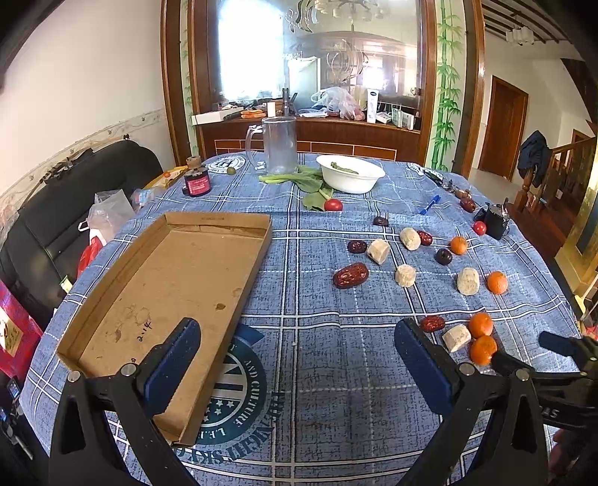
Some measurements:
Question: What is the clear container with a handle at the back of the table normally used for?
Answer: It is a jug, normally used for holding and pouring drinks.

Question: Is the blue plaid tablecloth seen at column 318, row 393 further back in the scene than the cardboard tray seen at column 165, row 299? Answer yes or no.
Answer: no

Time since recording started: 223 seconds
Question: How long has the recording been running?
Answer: 223 seconds.

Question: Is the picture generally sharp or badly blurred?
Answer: Generally sharp.

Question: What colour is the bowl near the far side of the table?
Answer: The bowl is white.

